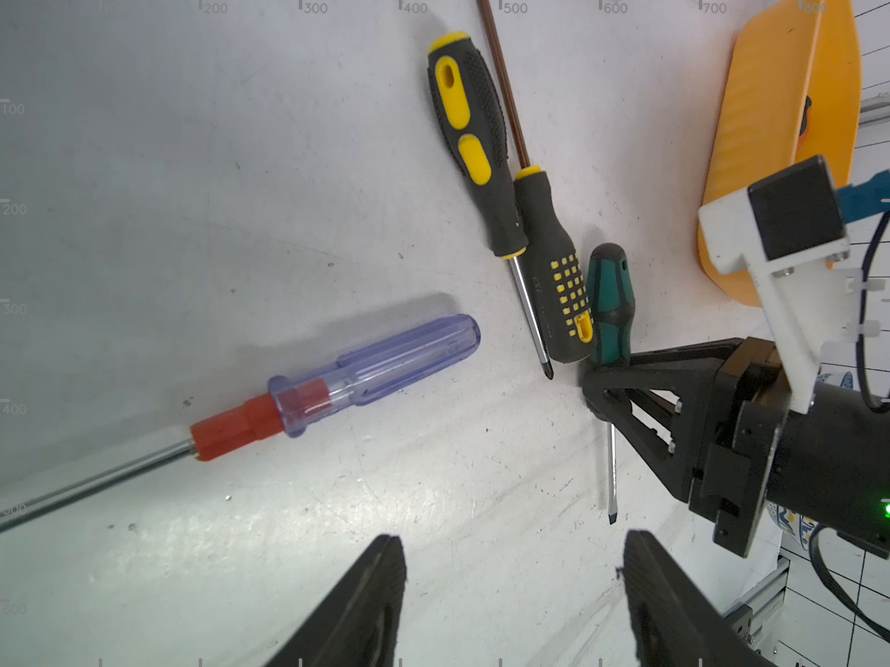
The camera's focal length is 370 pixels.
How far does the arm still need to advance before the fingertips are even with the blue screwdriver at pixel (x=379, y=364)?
0.058 m
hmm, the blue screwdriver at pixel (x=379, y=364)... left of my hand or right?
Left
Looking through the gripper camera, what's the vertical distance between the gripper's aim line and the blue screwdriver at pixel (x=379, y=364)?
Up 0.015 m
